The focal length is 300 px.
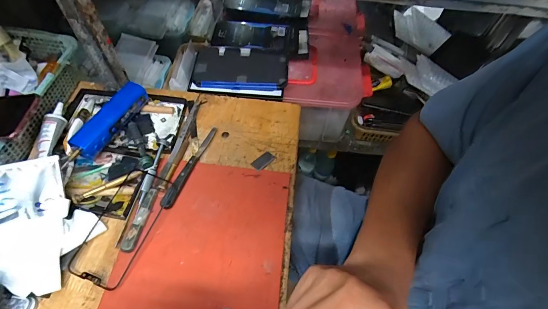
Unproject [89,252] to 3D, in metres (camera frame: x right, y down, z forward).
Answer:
(-0.230, 0.122, 0.377)

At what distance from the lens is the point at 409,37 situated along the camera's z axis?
667 mm

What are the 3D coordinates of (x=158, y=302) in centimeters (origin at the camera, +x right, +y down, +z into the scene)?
(-13.3, 17.1, 34.9)

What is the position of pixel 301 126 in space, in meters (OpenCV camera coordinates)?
(0.061, -0.061, 0.663)

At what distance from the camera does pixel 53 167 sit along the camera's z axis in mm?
369

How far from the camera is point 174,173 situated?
43.7 cm

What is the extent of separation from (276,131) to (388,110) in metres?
0.266

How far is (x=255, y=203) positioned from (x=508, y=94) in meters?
0.304

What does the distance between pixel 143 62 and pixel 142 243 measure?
1.434ft

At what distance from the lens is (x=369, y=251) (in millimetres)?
293

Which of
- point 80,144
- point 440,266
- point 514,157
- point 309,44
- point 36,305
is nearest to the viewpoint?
point 514,157

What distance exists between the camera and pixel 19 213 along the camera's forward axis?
1.164ft

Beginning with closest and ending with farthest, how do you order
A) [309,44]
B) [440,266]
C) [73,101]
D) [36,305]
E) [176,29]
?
[440,266] < [36,305] < [73,101] < [309,44] < [176,29]

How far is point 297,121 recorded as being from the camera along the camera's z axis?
0.504m

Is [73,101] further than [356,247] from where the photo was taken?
Yes

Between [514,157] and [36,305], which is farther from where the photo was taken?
[36,305]

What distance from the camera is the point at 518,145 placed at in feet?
0.785

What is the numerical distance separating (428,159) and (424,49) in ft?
1.549

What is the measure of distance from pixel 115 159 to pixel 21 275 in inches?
6.94

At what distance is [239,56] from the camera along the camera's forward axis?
582 millimetres

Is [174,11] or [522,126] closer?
[522,126]

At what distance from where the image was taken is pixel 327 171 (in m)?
1.011

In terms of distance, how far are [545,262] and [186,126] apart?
0.436 meters
